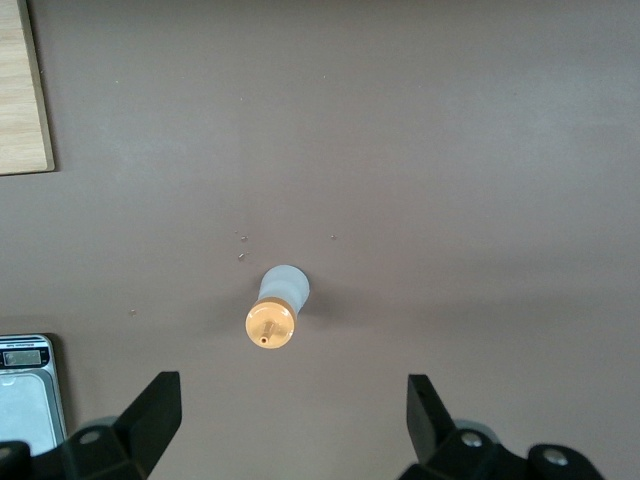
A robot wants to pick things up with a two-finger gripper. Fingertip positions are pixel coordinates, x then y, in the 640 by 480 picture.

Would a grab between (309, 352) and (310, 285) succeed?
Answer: No

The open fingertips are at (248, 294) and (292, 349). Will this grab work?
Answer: Yes

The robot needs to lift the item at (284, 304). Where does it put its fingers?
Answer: [[241, 306], [302, 333]]

